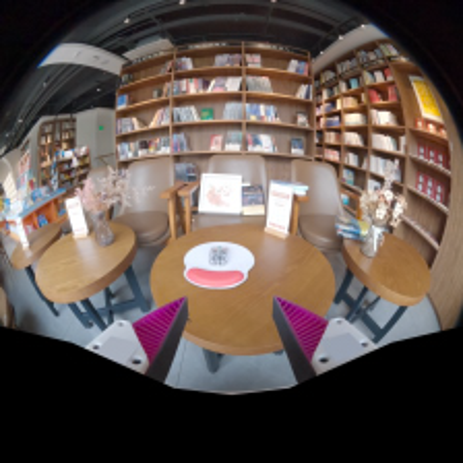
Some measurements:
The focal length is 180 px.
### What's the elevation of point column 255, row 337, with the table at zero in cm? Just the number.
0.0

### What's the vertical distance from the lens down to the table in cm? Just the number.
36.6

